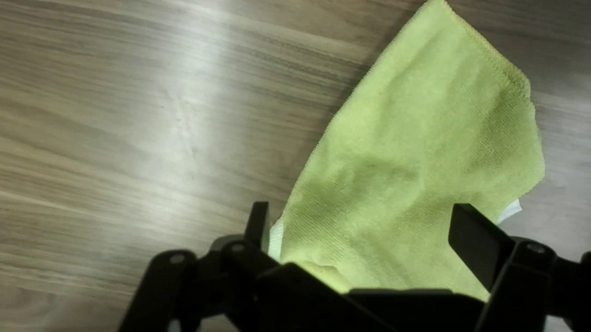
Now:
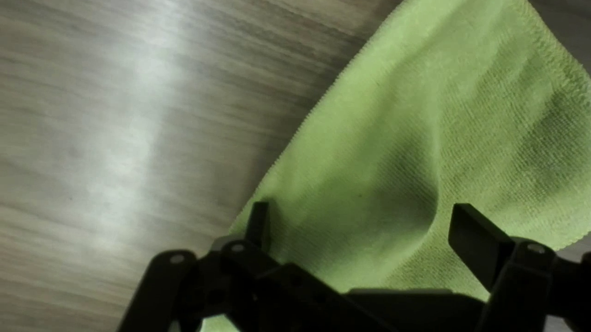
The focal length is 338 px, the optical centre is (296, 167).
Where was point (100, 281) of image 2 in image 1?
[212, 231]
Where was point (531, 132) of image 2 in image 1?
[487, 117]
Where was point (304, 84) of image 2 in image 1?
[333, 98]
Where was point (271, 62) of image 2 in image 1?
[311, 85]
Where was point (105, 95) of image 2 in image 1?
[213, 114]
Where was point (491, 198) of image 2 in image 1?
[464, 164]
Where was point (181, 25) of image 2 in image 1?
[256, 68]
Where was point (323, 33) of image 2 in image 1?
[343, 65]
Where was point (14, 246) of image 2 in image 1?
[161, 210]
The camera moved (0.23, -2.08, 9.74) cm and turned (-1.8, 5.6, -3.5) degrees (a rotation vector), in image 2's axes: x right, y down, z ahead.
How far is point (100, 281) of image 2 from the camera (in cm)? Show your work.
Match in image 1: (212, 231)
Lens distortion: small
Without the rotation = (212, 231) rotated by (1.8, -5.6, 3.5) degrees = (173, 215)
Parallax in x = 173 − 100 = 73 px
Pixels from centre = 173 − 296 = -123 px
Depth = (focal length × move right − pixels from centre × move ahead) ÷ parallax = (338 × 0.23 − (-123) × 9.74) ÷ 73 = (77.74 − (-1198.02)) ÷ 73 = 1275.76 ÷ 73 = 17.5 cm
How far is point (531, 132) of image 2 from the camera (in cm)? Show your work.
Match in image 1: (487, 117)
Lens distortion: small
Without the rotation = (487, 117) rotated by (1.8, -5.6, 3.5) degrees = (449, 119)
Parallax in x = 449 − 531 = -82 px
Pixels from centre = 449 − 296 = 153 px
Depth = (focal length × move right − pixels from centre × move ahead) ÷ parallax = (338 × 0.23 − 153 × 9.74) ÷ (-82) = (77.74 − 1490.22) ÷ (-82) = -1412.48 ÷ (-82) = 17.2 cm
